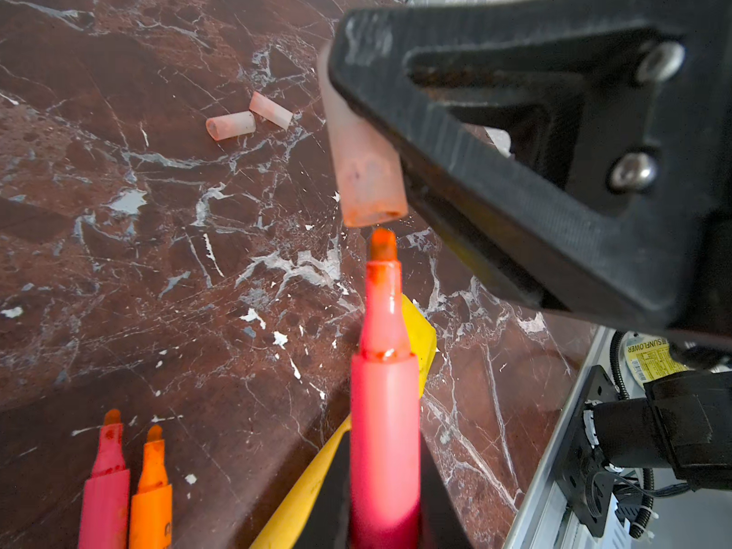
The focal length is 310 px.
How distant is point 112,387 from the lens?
0.545 feet

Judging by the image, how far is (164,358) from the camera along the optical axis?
0.595ft

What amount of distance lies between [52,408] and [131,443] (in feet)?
0.12

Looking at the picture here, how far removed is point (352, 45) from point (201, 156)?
0.739 ft

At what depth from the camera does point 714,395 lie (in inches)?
9.62

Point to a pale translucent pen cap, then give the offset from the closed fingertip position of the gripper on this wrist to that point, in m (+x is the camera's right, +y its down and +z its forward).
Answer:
(366, 157), offset (-0.005, -0.074, -0.028)

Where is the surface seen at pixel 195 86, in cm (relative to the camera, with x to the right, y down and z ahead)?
(-14.2, -14.7, 26.7)

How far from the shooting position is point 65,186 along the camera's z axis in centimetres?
19.2

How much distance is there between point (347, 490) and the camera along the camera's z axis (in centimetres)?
6.3

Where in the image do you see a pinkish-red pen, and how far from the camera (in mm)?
(385,380), 60 mm

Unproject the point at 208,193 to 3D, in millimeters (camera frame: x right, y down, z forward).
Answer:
(-115, -56, 235)

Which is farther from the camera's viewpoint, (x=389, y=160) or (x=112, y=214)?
(x=112, y=214)

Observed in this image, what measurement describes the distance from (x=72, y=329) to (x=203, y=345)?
59 millimetres

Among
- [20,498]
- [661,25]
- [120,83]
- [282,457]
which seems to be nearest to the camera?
[661,25]

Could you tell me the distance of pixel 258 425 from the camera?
19.1 centimetres

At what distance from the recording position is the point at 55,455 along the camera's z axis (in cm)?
14.8

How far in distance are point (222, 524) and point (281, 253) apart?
15.8 cm

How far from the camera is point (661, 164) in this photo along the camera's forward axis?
54 mm

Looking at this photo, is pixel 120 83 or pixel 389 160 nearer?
pixel 389 160
